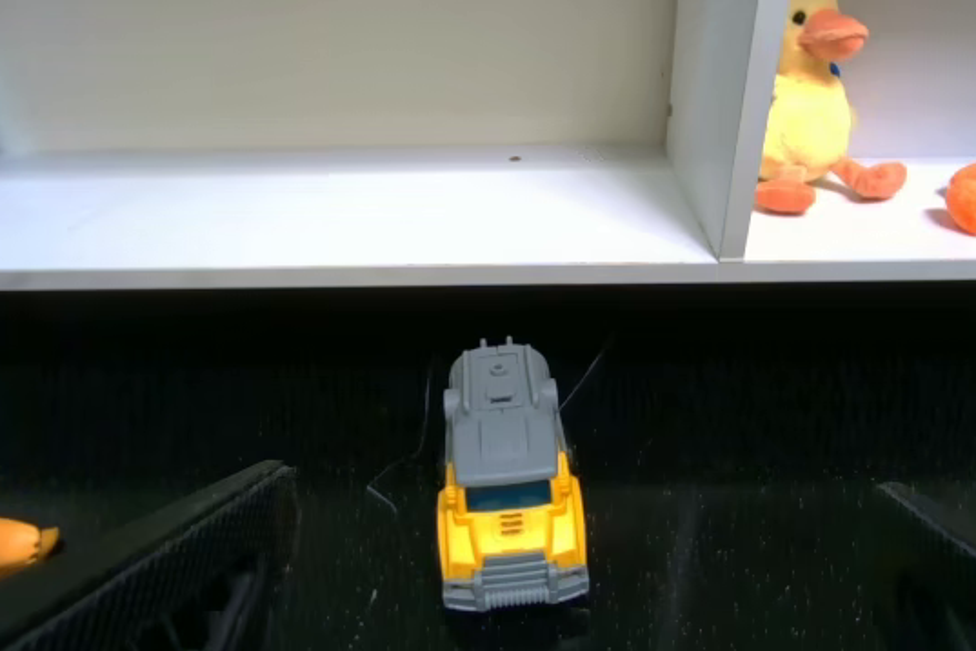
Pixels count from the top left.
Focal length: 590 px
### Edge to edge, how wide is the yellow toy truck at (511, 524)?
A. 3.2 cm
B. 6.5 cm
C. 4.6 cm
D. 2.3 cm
C

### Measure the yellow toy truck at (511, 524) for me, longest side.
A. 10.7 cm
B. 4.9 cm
A

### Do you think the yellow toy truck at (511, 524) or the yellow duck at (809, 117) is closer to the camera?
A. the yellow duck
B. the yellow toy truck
B

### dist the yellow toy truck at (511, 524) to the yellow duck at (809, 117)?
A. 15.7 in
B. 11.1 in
B

